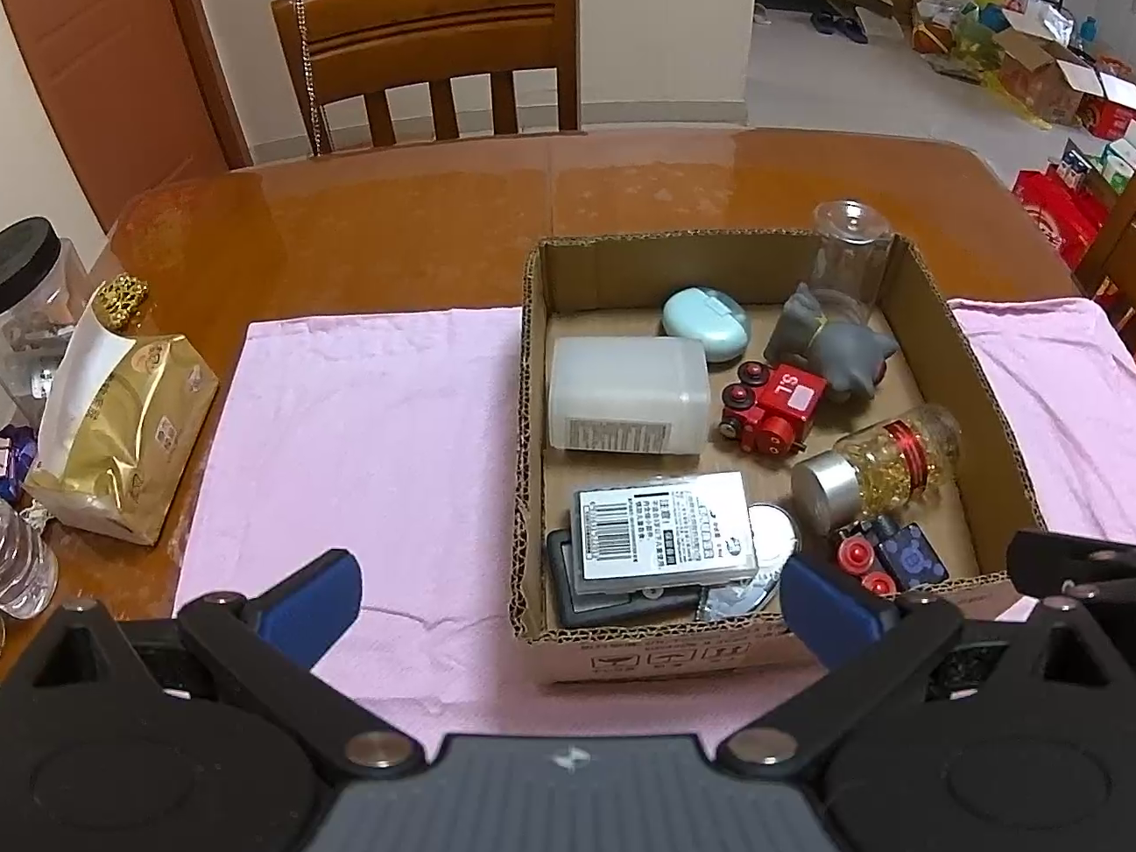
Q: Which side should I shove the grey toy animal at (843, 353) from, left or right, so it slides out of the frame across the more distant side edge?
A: Right
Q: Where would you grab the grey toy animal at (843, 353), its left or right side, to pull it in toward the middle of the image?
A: Left
